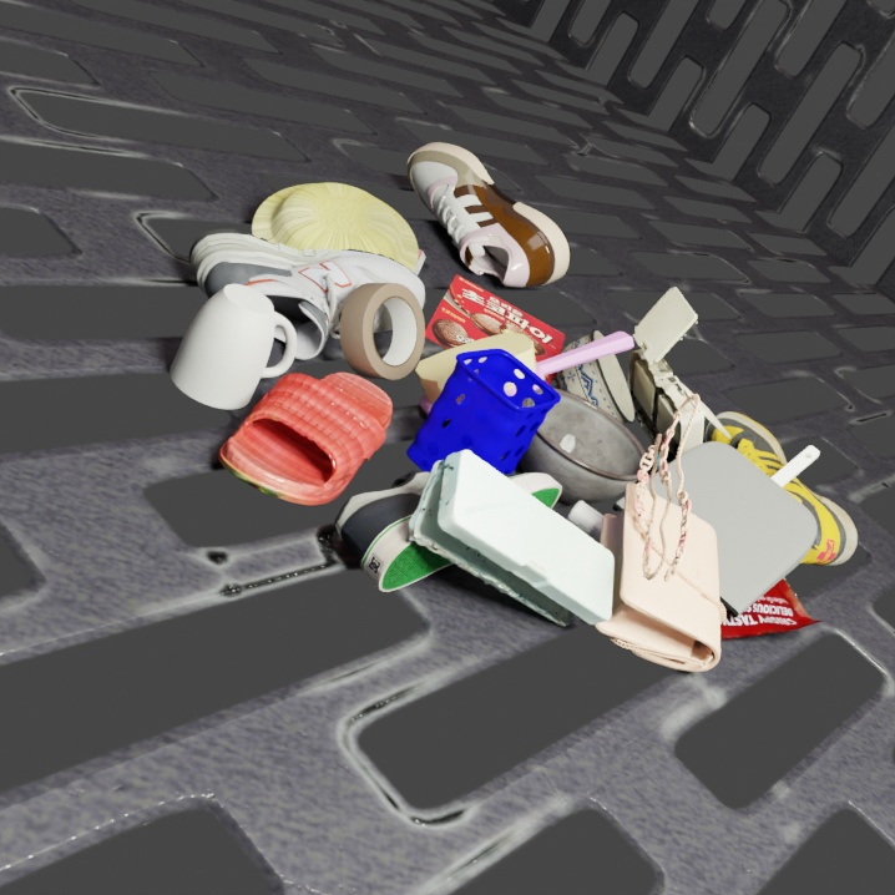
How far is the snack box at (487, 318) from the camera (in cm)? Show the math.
Endpoints: (445, 291), (559, 352)
True size ≈ 15.2 cm
Apparent size = √((559 − 445)² + (352 − 291)²) = 129 px
Focal length ≈ 1140 px
Depth = focal length × true size ÷ apparent size = 1140 × 15.2 ÷ 129 = 134.3 cm
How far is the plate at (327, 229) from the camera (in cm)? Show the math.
Endpoints: (251, 219), (424, 254)
True size ≈ 19.7 cm
Apparent size = √((424 − 251)² + (254 − 219)²) = 177 px
Depth = focal length × true size ÷ apparent size = 1140 × 19.7 ÷ 177 = 126.9 cm
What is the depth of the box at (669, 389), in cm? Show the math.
Endpoints: (660, 296), (691, 447)
True size ≈ 17.9 cm
Apparent size = √((691 − 660)² + (447 − 296)²) = 154 px
Depth = focal length × true size ÷ apparent size = 1140 × 17.9 ÷ 154 = 132.5 cm
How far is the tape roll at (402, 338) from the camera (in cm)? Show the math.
Endpoints: (383, 283), (383, 379)
True size ≈ 9.4 cm
Apparent size = 379 − 283 = 96 px
Depth = focal length × true size ÷ apparent size = 1140 × 9.4 ÷ 96 = 111.6 cm
